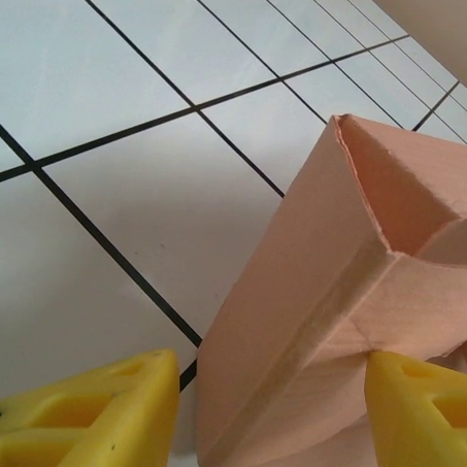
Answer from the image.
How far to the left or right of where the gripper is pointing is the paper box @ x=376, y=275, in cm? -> right: 1.7
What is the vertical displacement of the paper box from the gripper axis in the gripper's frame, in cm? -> up: 3.4
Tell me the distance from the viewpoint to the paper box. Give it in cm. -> 6.8
